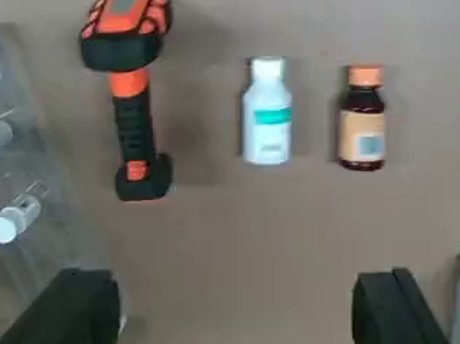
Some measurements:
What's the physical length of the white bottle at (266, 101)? Roughly 101mm.
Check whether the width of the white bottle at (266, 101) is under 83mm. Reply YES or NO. YES.
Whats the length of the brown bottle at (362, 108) Roughly 99mm.
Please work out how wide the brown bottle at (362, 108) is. Roughly 42mm.
